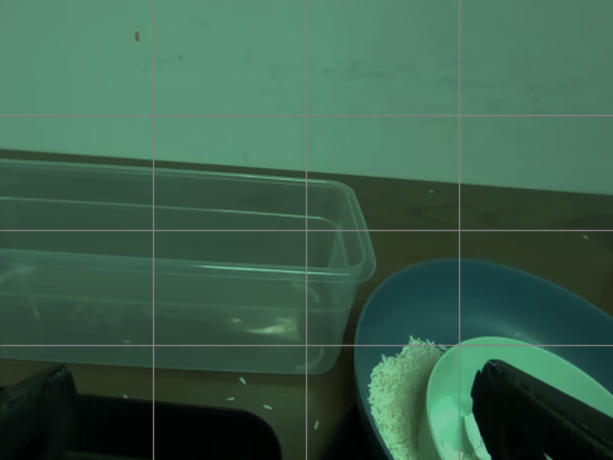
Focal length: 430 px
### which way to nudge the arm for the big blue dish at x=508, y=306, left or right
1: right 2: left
1

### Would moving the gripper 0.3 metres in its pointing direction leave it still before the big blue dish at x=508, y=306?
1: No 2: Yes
1

